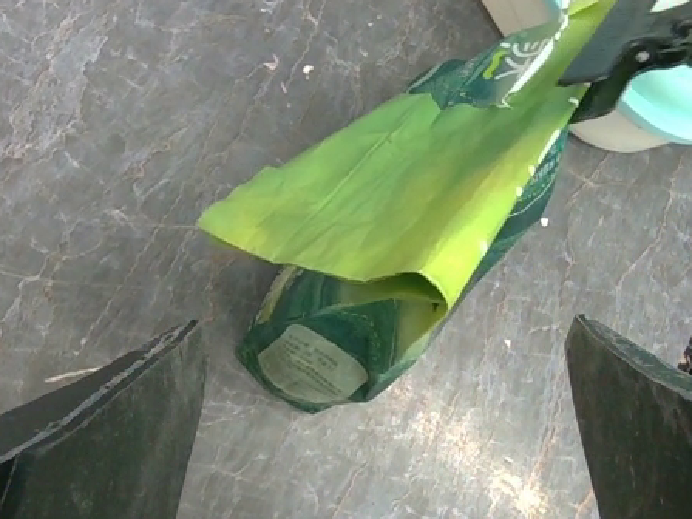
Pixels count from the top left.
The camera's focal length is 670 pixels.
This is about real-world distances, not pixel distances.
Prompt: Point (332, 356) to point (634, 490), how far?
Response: 205 millimeters

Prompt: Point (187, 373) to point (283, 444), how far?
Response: 275 millimeters

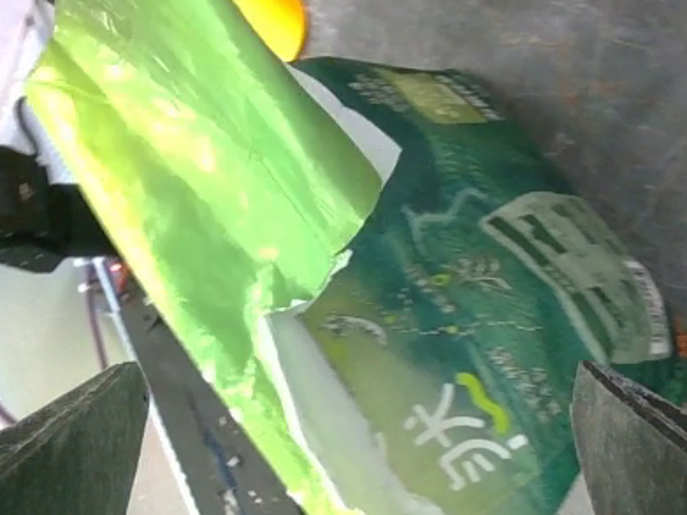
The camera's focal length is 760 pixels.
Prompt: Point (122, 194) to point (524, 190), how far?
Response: 153 millimeters

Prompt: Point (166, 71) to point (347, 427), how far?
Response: 116 millimeters

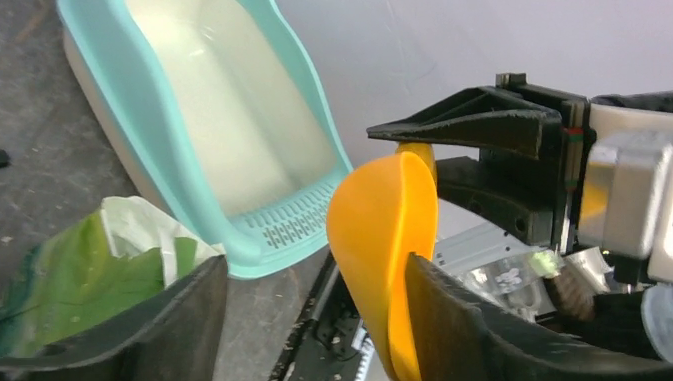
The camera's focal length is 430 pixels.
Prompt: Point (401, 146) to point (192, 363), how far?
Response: 200 millimeters

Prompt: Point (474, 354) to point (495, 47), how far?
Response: 715 millimeters

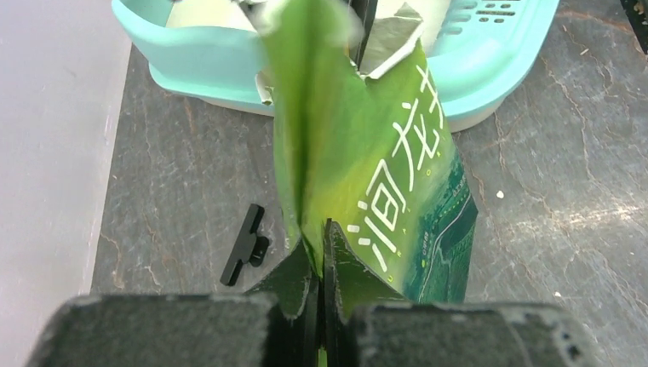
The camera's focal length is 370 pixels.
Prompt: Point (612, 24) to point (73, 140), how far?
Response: 709 millimeters

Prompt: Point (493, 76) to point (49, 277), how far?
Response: 586 millimeters

